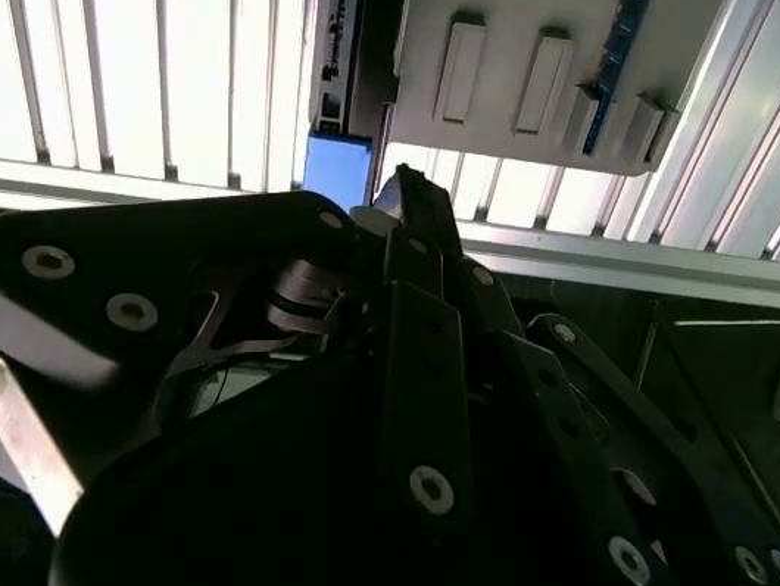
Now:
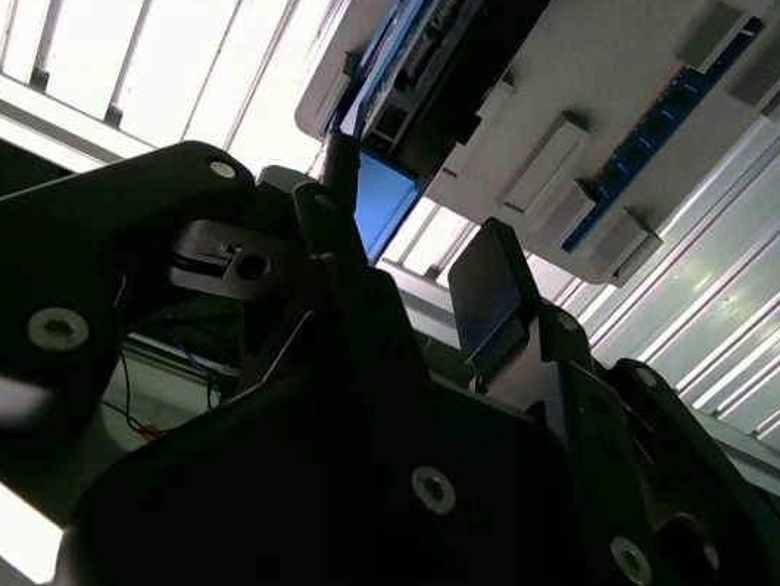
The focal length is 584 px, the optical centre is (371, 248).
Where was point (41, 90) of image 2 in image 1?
[112, 172]
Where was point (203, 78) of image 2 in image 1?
[227, 117]
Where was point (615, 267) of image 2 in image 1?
[643, 153]
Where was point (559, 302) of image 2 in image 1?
[612, 207]
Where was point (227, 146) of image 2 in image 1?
[265, 169]
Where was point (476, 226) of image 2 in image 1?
[502, 159]
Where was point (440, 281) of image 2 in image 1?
[491, 220]
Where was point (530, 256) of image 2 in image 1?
[565, 170]
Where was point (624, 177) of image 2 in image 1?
[616, 68]
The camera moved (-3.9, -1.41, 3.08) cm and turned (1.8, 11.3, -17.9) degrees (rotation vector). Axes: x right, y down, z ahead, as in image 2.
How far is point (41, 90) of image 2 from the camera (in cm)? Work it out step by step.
Same point in image 1: (112, 172)
Lens distortion: small
Corrected for the turn = (112, 172) rotated by (-1.8, -11.3, 17.9) degrees = (2, 80)
Disparity in x = 2 - 41 = -39 px
Pixels from centre = 2 - 371 = -369 px
Depth = (focal length × move right - pixels from centre × move ahead) / disparity = (584 × (-3.9) - (-369) × 3.08) / (-39) = (-2277.6 - (-1136.52)) / (-39) = -1141.08 / (-39) = 29.3 cm
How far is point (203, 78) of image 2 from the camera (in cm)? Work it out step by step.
Same point in image 1: (227, 117)
Lens distortion: small
Corrected for the turn = (227, 117) rotated by (-1.8, -11.3, 17.9) degrees = (149, 70)
Disparity in x = 149 - 203 = -54 px
Pixels from centre = 149 - 371 = -222 px
Depth = (focal length × move right - pixels from centre × move ahead) / disparity = (584 × (-3.9) - (-222) × 3.08) / (-54) = (-2277.6 - (-683.76)) / (-54) = -1593.84 / (-54) = 29.5 cm
